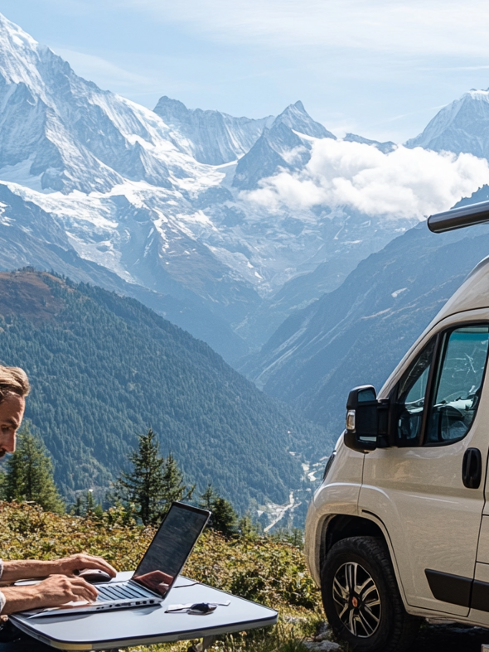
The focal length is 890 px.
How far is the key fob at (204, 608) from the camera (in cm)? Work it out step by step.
Endpoints: (188, 609), (216, 609)
Real span ≈ 11.3 cm
Span in the image = 216 − 188 = 28 px
Distance = focal length × real span / span in the image = 890 × 11.3 / 28 = 359.2 cm
